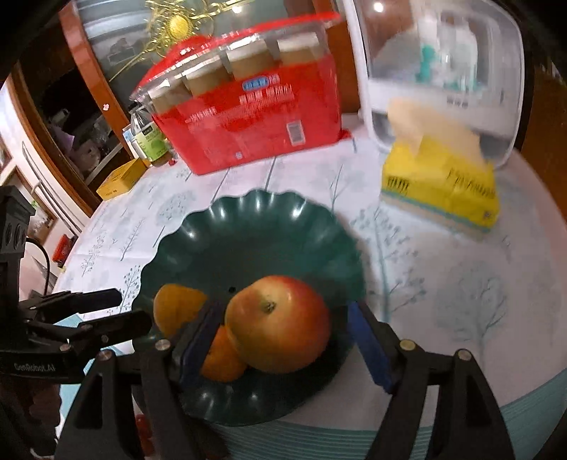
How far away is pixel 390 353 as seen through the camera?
6.8 centimetres

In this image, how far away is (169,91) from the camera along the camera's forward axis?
223mm

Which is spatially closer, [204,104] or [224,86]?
[224,86]

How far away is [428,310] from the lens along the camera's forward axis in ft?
0.484

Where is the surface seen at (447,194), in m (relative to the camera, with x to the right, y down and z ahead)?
(0.156, -0.047, 0.160)

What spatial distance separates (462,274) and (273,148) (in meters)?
0.310

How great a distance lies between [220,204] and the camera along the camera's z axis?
10.12 inches

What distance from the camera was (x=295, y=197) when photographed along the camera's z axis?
22.6 centimetres

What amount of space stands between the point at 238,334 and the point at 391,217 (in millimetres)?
190

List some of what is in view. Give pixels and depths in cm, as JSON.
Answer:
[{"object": "plate", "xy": [256, 226], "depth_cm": 23.8}, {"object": "apple", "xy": [279, 323], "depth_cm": 11.4}, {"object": "small orange", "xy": [221, 357], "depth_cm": 13.4}]

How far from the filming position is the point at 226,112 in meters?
0.259

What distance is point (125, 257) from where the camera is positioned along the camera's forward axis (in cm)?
29.7

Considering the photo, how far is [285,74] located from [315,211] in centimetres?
18.6

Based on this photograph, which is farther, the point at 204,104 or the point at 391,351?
the point at 204,104

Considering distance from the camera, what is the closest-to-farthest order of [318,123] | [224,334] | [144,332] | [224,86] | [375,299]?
[144,332] → [224,334] → [375,299] → [224,86] → [318,123]

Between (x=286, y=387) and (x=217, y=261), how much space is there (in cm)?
15.0

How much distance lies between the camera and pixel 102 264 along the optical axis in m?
0.311

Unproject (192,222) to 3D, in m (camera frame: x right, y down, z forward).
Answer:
(-0.115, -0.027, 0.255)
